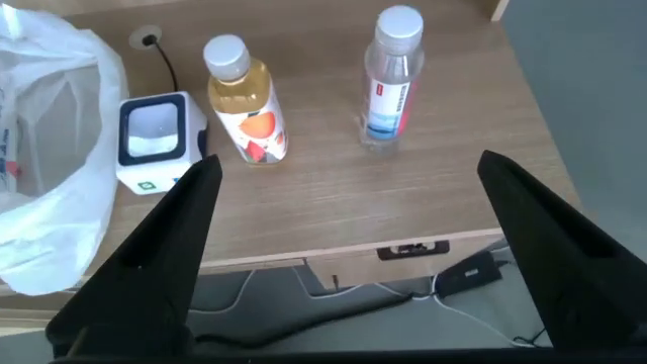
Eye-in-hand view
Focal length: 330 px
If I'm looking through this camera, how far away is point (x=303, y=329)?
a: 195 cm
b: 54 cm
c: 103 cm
c
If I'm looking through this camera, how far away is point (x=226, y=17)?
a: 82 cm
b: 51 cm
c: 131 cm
b
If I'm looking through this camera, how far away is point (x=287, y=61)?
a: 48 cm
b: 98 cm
a
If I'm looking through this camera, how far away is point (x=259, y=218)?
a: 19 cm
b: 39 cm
b
